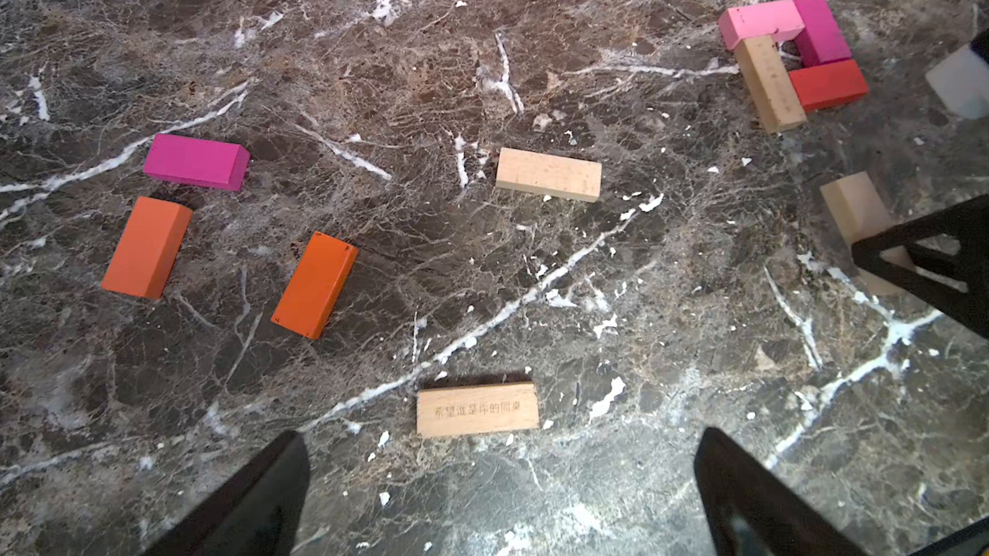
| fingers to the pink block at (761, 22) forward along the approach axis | 11.9 inches |
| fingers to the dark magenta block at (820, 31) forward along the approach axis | 11.8 inches |
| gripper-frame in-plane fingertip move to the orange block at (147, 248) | left 9.0 inches / down 1.7 inches |
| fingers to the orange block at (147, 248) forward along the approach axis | 6.5 inches |
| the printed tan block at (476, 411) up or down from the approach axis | down |
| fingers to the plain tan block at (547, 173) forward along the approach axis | 8.3 inches |
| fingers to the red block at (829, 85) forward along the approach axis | 10.5 inches |
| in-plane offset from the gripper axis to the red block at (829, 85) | right 10.4 inches / up 1.5 inches |
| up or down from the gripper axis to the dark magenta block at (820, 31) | up |
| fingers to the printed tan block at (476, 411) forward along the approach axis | 4.3 inches |
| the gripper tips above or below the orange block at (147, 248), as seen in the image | below |
